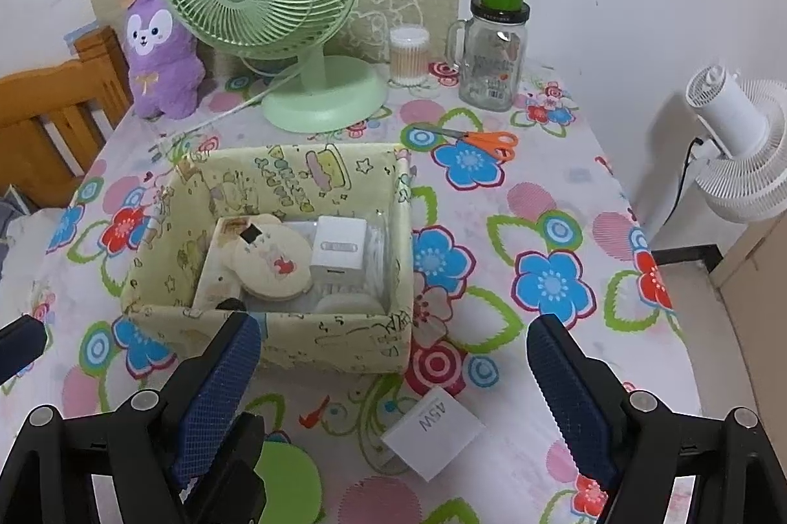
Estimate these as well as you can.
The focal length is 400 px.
1. Which would be the incorrect pick if the instruction was 'take the one on the left in this view', the white charger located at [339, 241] or the white fan?
the white fan
2. After a horizontal flip of this frame, like a selfie preview, where would the white fan appear: left or right?
left
3. Sorting items by how far they are from the camera, farthest first, does the white fan come after the white charger?
no
